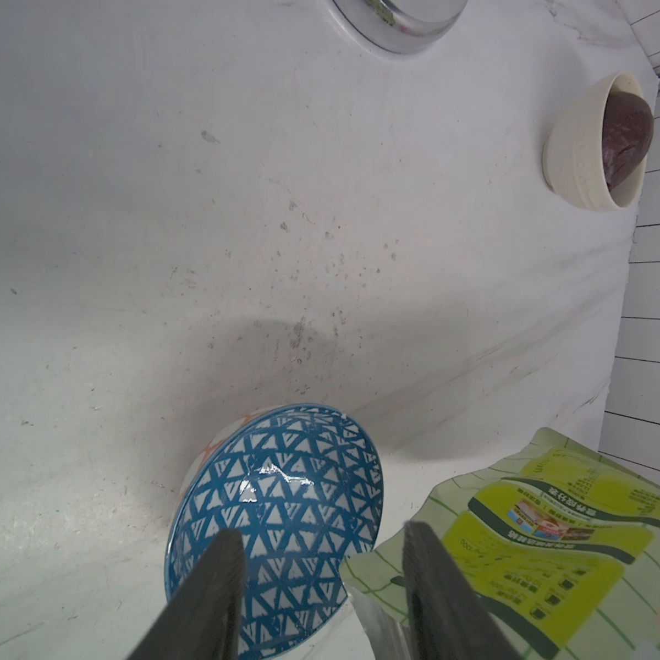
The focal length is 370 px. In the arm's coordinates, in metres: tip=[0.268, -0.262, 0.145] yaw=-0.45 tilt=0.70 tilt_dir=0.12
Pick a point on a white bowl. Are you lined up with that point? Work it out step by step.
White bowl: at (571, 159)
Spot straight below the gripper: (171, 410)
Gap right in the image ≈ 0.344 m
Gap up in the image ≈ 0.166 m
Image right, in the arm's axes = (cos(yaw), sin(yaw)) = (cos(-0.45), sin(-0.45)) = (0.900, -0.435)
Image up, in the arm's axes = (-sin(yaw), cos(yaw)) = (0.435, 0.900)
Move = gap right × image right + gap up × image up = 0.344 × (0.900, -0.435) + 0.166 × (0.435, 0.900) = (0.382, 0.000) m
Target = tip + move = (0.268, -0.262) + (0.382, 0.000) = (0.650, -0.262) m
Length of the move = √(0.382² + 0.000²) = 0.382 m
Lined up (within 0.02 m)? 0.382 ≥ 0.02, so no
